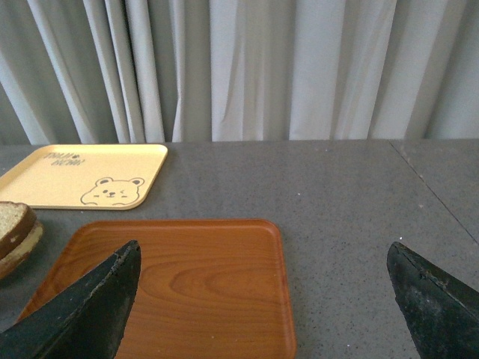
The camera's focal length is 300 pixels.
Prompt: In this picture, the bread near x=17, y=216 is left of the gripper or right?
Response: Left.

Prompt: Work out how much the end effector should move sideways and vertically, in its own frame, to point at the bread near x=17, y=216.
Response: Left 29.1 centimeters, down 15.5 centimeters.

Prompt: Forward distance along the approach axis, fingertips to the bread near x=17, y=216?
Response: About 22.6 centimeters.

